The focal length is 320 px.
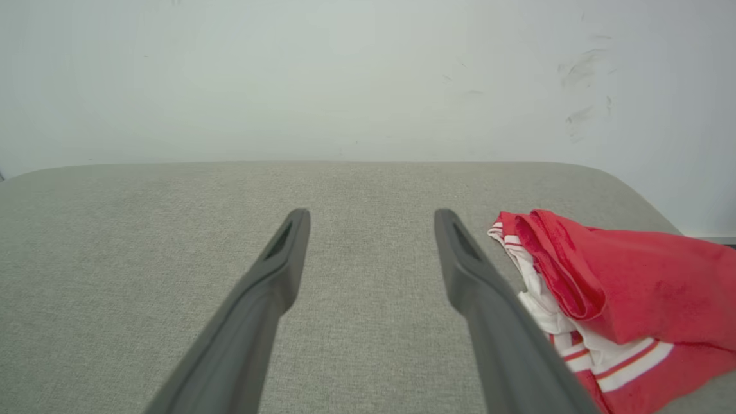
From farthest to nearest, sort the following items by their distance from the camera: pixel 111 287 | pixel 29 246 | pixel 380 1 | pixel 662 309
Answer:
1. pixel 380 1
2. pixel 29 246
3. pixel 111 287
4. pixel 662 309

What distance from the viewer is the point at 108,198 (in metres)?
0.444

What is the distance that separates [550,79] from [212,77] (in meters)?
0.651

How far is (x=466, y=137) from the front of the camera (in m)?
0.636

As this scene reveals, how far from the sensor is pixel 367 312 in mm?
268

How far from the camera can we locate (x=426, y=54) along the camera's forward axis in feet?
1.847

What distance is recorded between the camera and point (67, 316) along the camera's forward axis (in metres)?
0.272

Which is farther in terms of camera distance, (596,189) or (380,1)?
(380,1)

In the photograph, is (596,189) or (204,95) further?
(204,95)

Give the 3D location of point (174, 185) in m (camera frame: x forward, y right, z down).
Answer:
(0.468, -0.290, -0.033)

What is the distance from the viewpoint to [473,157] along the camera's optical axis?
65.8 centimetres

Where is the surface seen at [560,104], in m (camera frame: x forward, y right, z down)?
(0.582, 0.365, -0.195)

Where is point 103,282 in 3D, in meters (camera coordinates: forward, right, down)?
(0.303, -0.260, 0.075)

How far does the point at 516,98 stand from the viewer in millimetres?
586

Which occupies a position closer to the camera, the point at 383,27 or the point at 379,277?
the point at 379,277

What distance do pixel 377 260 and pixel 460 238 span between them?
22.6 cm

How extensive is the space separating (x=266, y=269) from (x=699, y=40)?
0.787 m

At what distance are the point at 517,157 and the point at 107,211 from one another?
27.90 inches

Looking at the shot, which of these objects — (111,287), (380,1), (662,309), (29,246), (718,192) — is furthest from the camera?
(718,192)

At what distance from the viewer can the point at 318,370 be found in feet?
0.764

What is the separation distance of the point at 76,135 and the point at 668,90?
4.166ft

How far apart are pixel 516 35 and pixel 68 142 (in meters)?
1.027

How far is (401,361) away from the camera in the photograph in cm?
23.6
